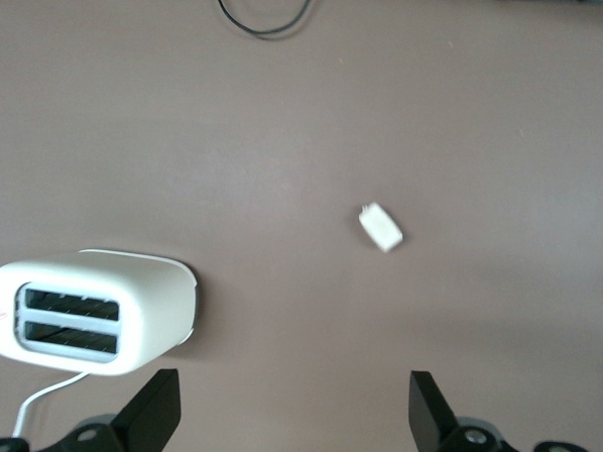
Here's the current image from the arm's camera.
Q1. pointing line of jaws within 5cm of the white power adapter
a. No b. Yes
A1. a. No

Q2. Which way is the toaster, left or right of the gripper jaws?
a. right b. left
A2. b. left

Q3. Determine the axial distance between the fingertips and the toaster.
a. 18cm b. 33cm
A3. b. 33cm

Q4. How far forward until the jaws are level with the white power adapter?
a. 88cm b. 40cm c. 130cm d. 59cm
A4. b. 40cm

